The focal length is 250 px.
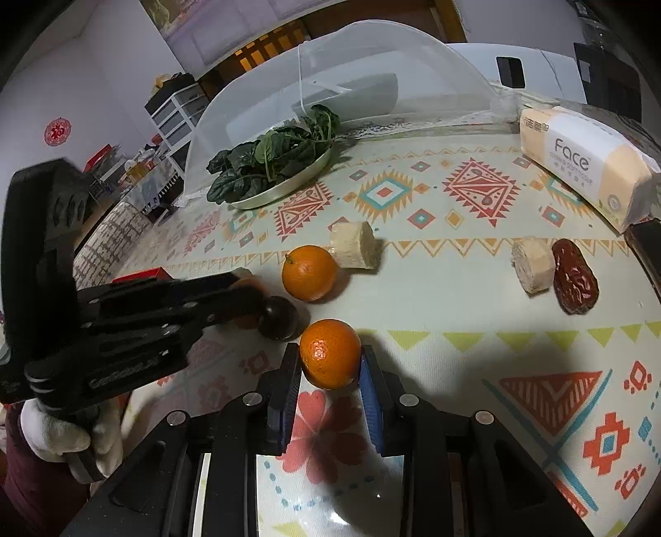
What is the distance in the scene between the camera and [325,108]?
11.08 inches

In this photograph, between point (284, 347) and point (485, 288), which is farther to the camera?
point (284, 347)

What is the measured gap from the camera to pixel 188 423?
0.061 m

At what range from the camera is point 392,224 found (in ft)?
0.634

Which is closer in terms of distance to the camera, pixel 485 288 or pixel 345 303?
pixel 485 288

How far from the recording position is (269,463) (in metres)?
0.113

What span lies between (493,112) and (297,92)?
36.6 centimetres

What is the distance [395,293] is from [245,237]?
0.192m

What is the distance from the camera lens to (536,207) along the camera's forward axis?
0.469ft

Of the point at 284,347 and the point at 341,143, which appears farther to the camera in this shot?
the point at 341,143

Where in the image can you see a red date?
(575, 276)

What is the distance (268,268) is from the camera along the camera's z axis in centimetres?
22.0

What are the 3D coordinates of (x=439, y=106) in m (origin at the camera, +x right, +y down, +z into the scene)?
(0.148, -0.233, 0.246)

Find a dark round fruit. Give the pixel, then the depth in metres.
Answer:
(279, 317), 0.150 metres

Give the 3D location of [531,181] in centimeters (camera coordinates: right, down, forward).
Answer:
(18.5, -9.3, 16.0)

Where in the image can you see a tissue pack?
[586,165]

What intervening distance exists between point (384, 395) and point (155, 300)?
0.499 feet

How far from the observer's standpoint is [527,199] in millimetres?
151

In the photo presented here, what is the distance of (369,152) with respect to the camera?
297mm

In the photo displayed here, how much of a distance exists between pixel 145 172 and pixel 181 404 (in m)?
1.714
